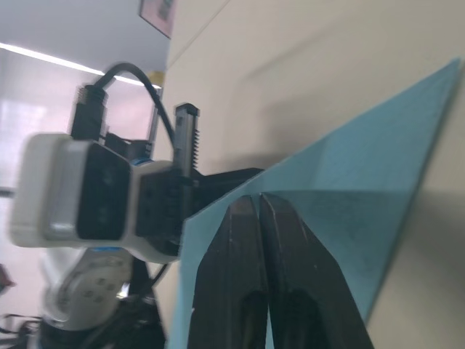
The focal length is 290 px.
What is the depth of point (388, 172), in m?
0.096
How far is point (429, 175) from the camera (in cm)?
8.9
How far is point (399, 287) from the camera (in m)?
0.092
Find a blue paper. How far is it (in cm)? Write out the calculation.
Location: (351, 185)
Opposite edges: (286, 158), (372, 304)
Size in pixels = √((372 − 286)² + (304 − 158)²) = 169 px
Actual size ≈ 5.9 cm
Depth = focal length × actual size / size in pixels = 290 × 5.9 / 169 = 10.1 cm
